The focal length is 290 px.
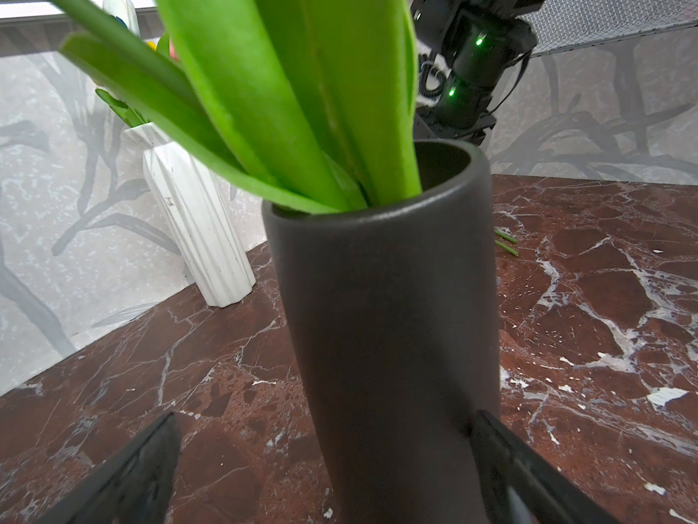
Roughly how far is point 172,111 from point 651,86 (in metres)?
0.701

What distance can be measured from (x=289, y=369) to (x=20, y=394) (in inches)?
14.73

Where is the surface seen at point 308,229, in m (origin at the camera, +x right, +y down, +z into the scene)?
(-0.010, -0.007, 0.070)

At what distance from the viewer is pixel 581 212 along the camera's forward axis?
46.4cm

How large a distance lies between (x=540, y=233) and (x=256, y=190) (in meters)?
0.472

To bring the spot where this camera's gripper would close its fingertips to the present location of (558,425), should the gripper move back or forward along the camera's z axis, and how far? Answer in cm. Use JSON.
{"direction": "forward", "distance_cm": 13.8}

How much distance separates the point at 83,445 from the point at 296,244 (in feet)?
1.228

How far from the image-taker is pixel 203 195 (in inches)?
14.20

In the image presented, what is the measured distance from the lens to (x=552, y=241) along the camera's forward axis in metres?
0.418

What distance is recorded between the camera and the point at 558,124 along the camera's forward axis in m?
0.588

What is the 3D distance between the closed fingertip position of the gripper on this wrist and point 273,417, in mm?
208

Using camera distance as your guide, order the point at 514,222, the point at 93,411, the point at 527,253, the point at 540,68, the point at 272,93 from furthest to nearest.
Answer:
the point at 540,68 → the point at 514,222 → the point at 527,253 → the point at 93,411 → the point at 272,93

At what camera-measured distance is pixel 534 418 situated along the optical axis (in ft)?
0.780

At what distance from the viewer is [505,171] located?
27.07 inches

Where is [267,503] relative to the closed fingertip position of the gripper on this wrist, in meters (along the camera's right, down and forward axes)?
(-0.053, 0.118, 0.122)

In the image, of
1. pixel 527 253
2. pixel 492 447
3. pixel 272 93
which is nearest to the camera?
pixel 272 93

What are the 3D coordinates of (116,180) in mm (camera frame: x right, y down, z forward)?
(-365, -120, 429)

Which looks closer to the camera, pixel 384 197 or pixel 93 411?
pixel 384 197

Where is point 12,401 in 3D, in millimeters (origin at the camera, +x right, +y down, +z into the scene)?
(-433, 168, 343)

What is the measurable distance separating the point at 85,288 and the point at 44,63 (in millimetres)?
293

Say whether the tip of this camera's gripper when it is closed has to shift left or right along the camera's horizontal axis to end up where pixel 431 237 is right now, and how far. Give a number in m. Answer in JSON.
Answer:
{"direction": "right", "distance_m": 0.027}

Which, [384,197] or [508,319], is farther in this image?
[508,319]

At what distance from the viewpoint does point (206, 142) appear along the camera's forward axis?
0.216 feet

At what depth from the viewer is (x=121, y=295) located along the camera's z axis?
46.7cm

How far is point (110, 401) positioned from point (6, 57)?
0.410 meters

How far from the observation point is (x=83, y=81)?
1.243 feet
